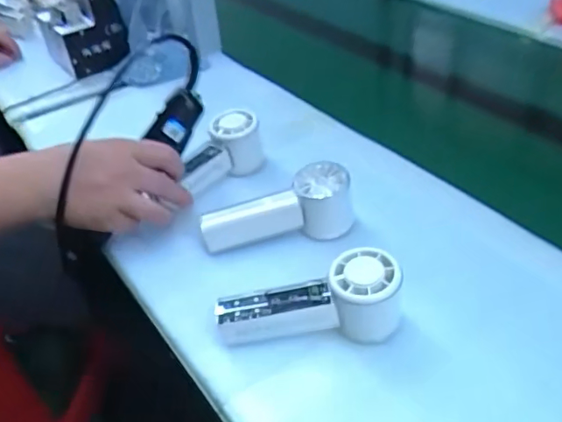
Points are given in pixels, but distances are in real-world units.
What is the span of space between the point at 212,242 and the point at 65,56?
1.603 ft

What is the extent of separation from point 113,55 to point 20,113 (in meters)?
0.162

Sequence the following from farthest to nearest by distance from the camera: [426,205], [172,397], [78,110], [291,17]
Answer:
1. [172,397]
2. [291,17]
3. [78,110]
4. [426,205]

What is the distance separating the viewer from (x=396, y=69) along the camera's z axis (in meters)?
1.009

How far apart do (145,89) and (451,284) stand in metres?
0.548

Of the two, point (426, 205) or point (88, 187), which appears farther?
point (426, 205)

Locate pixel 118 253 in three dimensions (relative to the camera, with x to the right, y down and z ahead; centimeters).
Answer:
(-16.0, 4.2, 53.5)

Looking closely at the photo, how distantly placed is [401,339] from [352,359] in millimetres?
44

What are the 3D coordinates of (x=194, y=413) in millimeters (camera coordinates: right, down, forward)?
(-209, 491, 1313)

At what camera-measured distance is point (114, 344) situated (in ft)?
4.346

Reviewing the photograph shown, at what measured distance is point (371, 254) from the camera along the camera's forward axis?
44.0cm

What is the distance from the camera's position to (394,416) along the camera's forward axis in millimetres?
396

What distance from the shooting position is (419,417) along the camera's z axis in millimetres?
392

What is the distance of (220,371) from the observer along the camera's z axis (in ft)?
1.432

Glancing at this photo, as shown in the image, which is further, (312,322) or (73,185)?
(73,185)

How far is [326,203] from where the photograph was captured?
20.28 inches

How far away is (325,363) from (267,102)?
466 mm

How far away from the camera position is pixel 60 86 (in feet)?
2.764

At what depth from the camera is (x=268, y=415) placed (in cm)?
40.9

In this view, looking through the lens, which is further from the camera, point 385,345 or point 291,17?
point 291,17

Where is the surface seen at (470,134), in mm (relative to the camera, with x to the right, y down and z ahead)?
(389, -157, 1112)

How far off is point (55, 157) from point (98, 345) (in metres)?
0.940

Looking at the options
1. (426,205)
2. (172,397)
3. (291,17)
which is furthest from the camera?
(172,397)
